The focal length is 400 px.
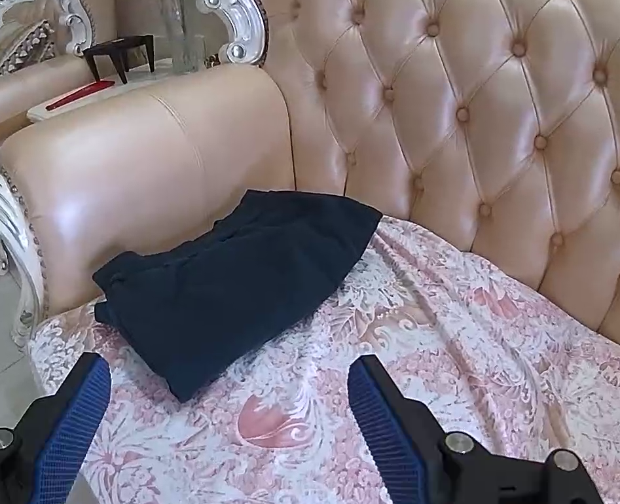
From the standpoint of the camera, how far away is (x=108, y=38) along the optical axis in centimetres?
150.7

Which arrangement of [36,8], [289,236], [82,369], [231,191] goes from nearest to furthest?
1. [82,369]
2. [289,236]
3. [231,191]
4. [36,8]

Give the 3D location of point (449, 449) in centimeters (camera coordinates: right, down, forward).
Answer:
(3.2, 4.2, 7.7)

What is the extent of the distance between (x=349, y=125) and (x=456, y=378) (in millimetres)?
484

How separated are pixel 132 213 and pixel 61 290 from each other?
16.8cm

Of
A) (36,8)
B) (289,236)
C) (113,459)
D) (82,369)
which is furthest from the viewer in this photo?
(36,8)

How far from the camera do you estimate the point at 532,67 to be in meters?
0.474

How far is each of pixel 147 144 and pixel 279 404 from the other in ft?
1.425

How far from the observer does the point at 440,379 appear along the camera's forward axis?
15.17 inches

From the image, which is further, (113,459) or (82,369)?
(113,459)

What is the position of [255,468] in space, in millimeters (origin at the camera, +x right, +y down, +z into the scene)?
(-40, 189, 314)

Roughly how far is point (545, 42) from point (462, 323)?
40.9 cm

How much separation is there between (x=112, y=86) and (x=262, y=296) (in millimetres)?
1221

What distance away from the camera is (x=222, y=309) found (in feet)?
1.396

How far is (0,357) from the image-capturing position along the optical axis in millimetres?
1020

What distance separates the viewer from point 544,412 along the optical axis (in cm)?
36.4

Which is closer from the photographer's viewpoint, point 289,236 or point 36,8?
point 289,236

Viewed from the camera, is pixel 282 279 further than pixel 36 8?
No

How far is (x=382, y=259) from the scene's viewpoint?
0.555 meters

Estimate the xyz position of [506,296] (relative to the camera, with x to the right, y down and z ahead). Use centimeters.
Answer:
(27.2, 6.0, 50.5)

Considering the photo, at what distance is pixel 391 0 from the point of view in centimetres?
56.7

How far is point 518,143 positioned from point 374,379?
555mm

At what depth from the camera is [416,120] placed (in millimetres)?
627
